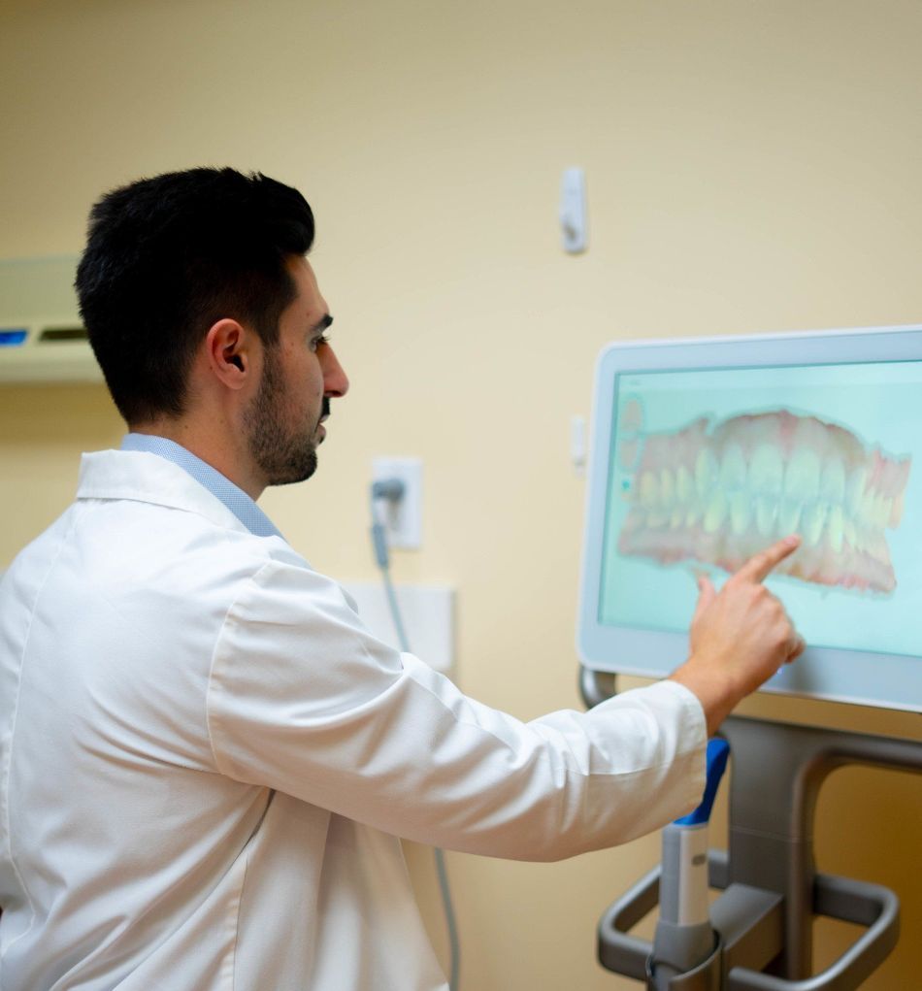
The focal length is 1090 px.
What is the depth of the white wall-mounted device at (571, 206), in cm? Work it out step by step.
Edge pixels: (571, 167), (575, 255)
Real span ≈ 12.6 cm
Span in pixels = sqrt((575 - 571)^2 + (255 - 167)^2) = 88 px
Depth = focal length * real span / span in pixels = 1090 * 12.6 / 88 = 156.1 cm
